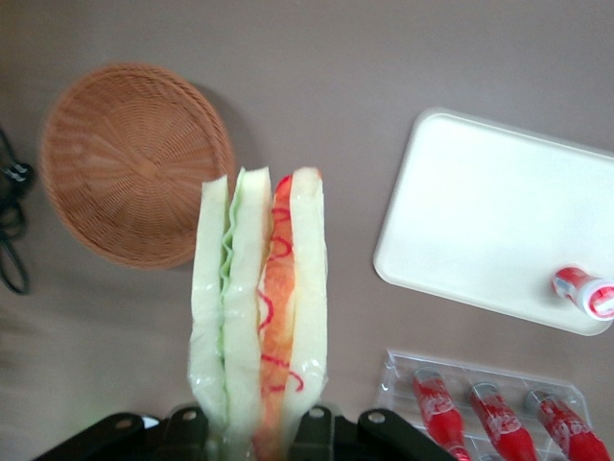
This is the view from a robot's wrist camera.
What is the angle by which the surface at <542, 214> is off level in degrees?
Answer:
0
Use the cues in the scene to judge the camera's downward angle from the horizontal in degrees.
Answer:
78
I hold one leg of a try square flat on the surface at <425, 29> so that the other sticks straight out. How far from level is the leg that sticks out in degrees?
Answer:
90
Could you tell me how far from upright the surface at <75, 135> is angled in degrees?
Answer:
39
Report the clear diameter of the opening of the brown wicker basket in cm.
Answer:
26.8
